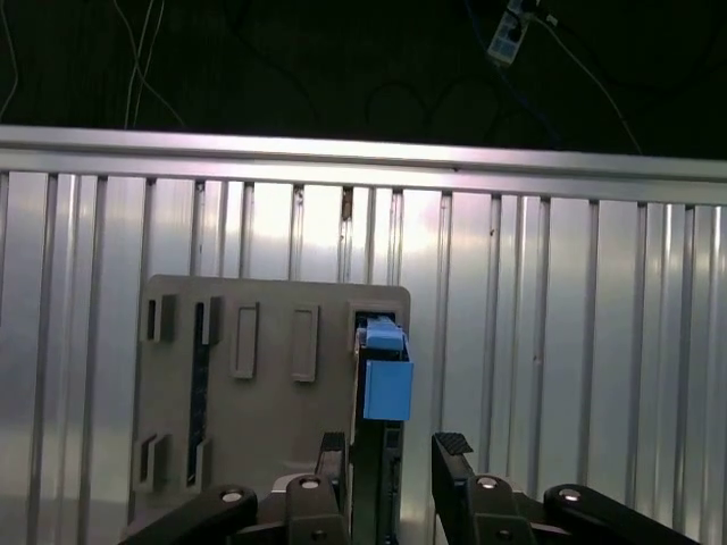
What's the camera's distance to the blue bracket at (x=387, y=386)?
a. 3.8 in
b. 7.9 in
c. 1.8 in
b.
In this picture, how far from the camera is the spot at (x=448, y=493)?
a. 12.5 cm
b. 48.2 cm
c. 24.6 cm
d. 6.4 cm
a.
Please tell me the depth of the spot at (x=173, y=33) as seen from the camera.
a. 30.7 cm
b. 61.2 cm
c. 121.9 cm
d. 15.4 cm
c.
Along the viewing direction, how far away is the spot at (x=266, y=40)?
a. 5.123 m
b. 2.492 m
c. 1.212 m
c.
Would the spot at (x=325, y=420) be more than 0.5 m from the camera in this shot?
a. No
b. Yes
a.
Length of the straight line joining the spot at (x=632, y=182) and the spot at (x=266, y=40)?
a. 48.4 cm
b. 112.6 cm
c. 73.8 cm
b.
